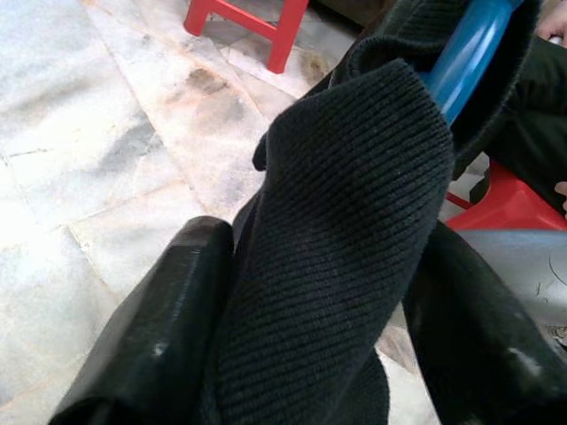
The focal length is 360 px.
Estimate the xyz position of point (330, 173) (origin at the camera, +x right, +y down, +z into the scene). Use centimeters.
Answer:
(0.8, -0.7, 6.6)

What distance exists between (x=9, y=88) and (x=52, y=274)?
0.454 meters

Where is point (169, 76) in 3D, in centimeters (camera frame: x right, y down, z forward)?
(-33.5, -38.2, 99.2)

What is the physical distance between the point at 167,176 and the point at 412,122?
2.849 ft

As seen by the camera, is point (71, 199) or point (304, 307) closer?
point (304, 307)

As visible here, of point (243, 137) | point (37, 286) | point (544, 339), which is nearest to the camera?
point (544, 339)

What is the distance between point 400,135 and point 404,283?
26 millimetres

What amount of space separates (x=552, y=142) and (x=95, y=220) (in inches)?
35.37

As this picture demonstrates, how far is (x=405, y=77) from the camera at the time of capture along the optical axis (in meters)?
0.063

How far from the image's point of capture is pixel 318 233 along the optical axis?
2.59 inches

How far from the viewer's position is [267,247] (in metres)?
0.068

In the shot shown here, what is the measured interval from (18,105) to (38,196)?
23.2 centimetres

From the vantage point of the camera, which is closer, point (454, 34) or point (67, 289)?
point (454, 34)

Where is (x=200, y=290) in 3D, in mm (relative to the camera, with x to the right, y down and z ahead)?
(-16, 14, 65)

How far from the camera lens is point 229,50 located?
3.747ft

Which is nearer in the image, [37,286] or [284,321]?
[284,321]

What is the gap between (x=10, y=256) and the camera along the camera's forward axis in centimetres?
65.9

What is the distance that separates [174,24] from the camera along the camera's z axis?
108.0 centimetres

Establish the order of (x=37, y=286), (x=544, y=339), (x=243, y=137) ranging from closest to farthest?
1. (x=544, y=339)
2. (x=37, y=286)
3. (x=243, y=137)

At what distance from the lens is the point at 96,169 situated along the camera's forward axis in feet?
2.623

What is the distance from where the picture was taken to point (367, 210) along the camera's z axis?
62 mm

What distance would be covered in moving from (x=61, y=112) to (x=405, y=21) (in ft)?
3.079

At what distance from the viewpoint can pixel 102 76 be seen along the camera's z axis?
2.960 ft
